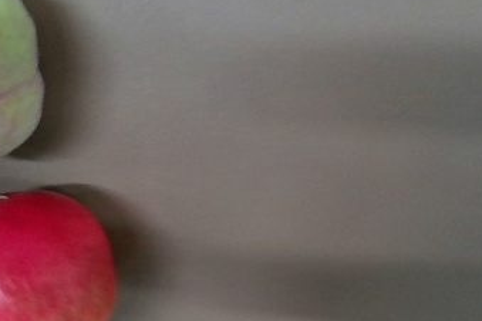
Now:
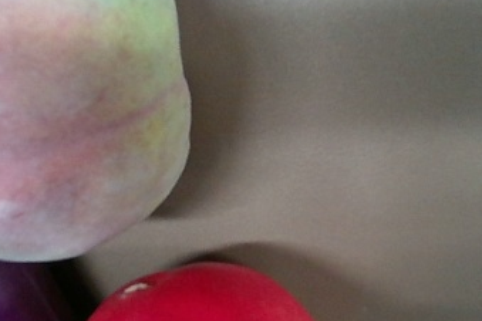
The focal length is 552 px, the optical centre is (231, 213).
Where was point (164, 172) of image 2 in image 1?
[15, 129]
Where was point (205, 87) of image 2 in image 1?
[56, 80]
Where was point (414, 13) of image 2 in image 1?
[176, 59]
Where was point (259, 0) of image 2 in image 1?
[91, 35]
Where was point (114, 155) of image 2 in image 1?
out of view
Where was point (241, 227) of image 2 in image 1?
[73, 171]
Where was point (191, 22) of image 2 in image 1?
[50, 39]
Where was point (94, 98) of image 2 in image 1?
out of view
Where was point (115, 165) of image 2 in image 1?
out of view
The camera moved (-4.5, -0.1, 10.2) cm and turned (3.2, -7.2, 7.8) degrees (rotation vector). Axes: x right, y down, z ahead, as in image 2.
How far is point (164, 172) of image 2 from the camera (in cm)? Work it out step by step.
Same point in image 1: (15, 129)
Lens distortion: small
With the camera's turn undone = (15, 129) rotated by (-3.2, 7.2, -7.8) degrees = (86, 187)
Disparity in x = 86 − 164 = -78 px
Pixels from centre = 86 − 231 = -145 px
Depth = (focal length × move right − pixels from centre × move ahead) / disparity = (552 × (-4.5) − (-145) × 10.2) / (-78) = (-2484 − (-1479)) / (-78) = -1005 / (-78) = 12.9 cm
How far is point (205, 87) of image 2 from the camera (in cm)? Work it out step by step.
Same point in image 1: (56, 80)
Lens distortion: small
With the camera's turn undone = (56, 80) rotated by (-3.2, 7.2, -7.8) degrees = (118, 135)
Disparity in x = 118 − 205 = -87 px
Pixels from centre = 118 − 231 = -113 px
Depth = (focal length × move right − pixels from centre × move ahead) / disparity = (552 × (-4.5) − (-113) × 10.2) / (-87) = (-2484 − (-1152.6)) / (-87) = -1331.4 / (-87) = 15.3 cm
